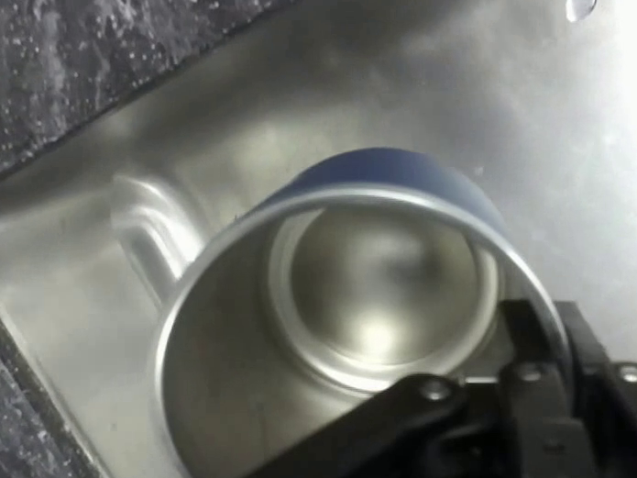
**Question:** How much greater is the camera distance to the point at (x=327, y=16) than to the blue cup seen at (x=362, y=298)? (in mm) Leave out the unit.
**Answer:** 136

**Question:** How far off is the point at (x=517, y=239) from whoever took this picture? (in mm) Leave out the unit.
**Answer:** 358

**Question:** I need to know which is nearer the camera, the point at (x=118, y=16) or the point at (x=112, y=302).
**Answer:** point at (x=118, y=16)

